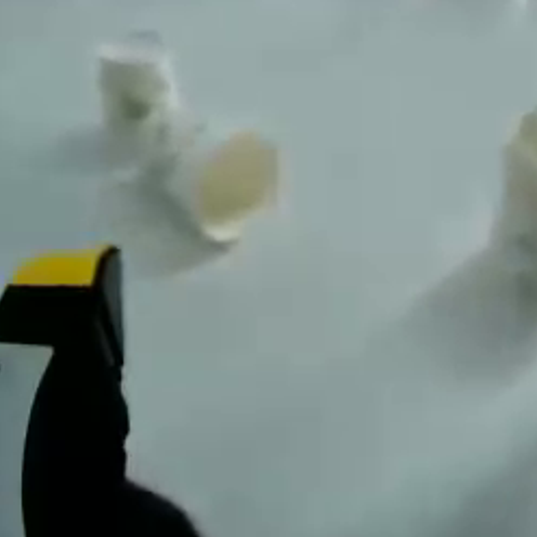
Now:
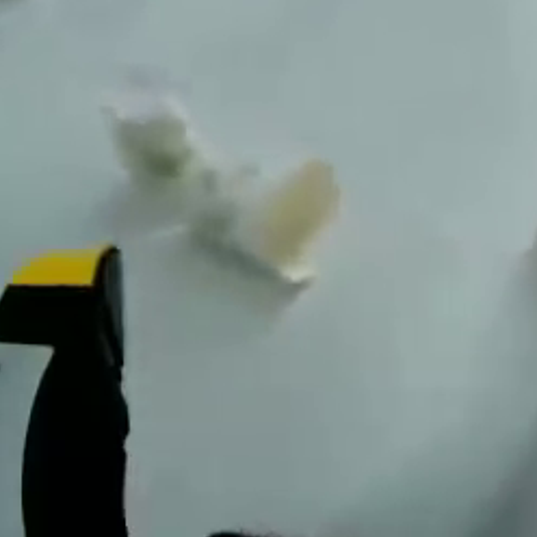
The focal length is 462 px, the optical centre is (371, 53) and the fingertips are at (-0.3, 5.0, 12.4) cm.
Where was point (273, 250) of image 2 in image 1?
[203, 207]
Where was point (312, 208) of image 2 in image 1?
[248, 177]
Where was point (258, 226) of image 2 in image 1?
[193, 181]
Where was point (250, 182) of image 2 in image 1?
[195, 139]
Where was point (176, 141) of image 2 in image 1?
[150, 93]
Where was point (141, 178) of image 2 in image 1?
[114, 121]
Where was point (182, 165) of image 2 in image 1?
[147, 114]
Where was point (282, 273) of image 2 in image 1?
[205, 230]
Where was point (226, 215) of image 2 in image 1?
[167, 165]
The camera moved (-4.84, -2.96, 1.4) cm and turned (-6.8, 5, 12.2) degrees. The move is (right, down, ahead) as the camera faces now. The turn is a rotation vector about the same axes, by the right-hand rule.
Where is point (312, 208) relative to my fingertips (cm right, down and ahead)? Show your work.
In image 1: (248, 177)
Lens distortion: small
With the camera's turn undone = (248, 177) rotated by (6.8, -5, -12.2) degrees = (232, 150)
Shift in x = 232 - 312 = -80 px
Pixels from centre = 232 - 371 = -139 px
Depth = (focal length * move right - pixels from centre * move ahead) / shift = (462 * (-4.84) - (-139) * 1.4) / (-80) = (-2236.08 - (-194.6)) / (-80) = -2041.48 / (-80) = 25.5 cm
Right of the camera: about -3.4 cm
Down from the camera: about 9.0 cm
Offset = (right, down, depth) - fingertips = (-3.4, 9.0, 25.5) - (-0.3, 5.0, 12.4) = (-3.1, 4.0, 13.1) cm
Between the fingers? no
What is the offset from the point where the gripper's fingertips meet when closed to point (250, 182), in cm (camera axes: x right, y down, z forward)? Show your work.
In image 1: (195, 139)
Lens distortion: large, but it has little effect on this depth
With the camera's turn undone = (195, 139) rotated by (6.8, -5, -12.2) degrees = (169, 126)
Shift in x = 169 - 250 = -81 px
Pixels from centre = 169 - 371 = -202 px
Depth = (focal length * move right - pixels from centre * move ahead) / shift = (462 * (-4.84) - (-202) * 1.4) / (-81) = (-2236.08 - (-282.8)) / (-81) = -1953.28 / (-81) = 24.1 cm
Right of the camera: about -6.7 cm
Down from the camera: about 7.1 cm
Offset = (right, down, depth) - fingertips = (-6.7, 7.1, 24.1) - (-0.3, 5.0, 12.4) = (-6.4, 2.1, 11.7) cm
Between the fingers? no
